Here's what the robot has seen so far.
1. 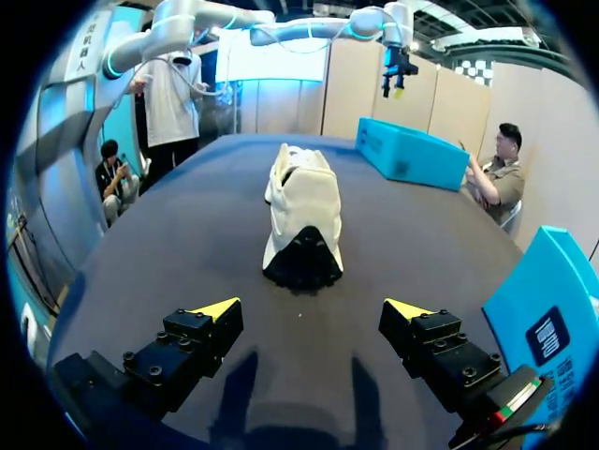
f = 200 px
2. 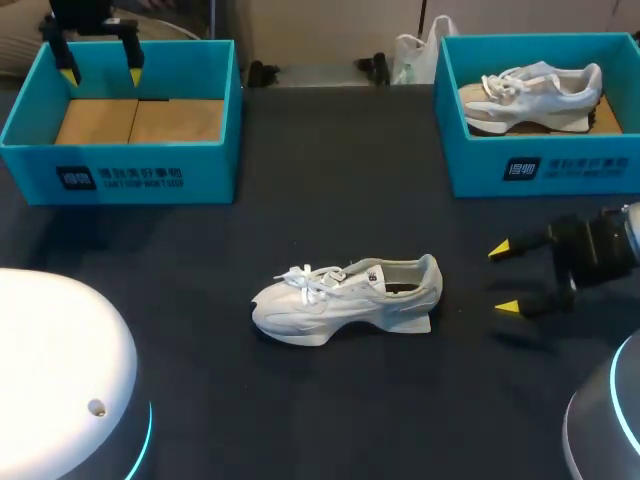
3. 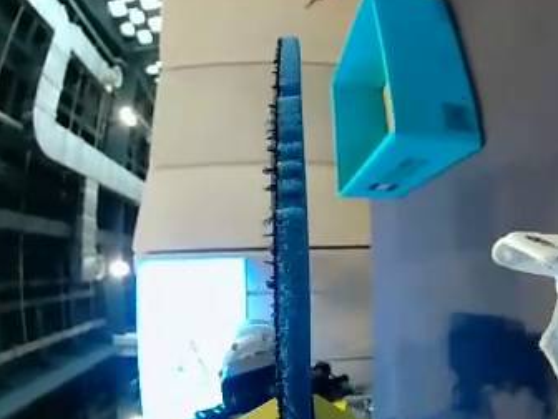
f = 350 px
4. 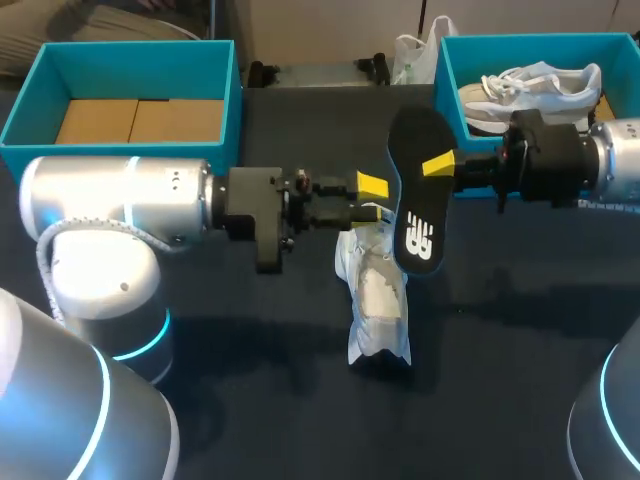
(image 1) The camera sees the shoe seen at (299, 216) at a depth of 16.5 cm.
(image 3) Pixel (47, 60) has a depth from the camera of 423.9 cm.
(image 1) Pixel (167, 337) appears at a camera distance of 6.0 cm.
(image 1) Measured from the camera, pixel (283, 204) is 17.2 cm away.
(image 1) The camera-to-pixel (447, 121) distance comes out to 181.5 cm.
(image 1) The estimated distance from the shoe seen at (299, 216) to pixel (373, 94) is 236.0 cm.
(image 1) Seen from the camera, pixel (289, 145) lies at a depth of 71.7 cm.
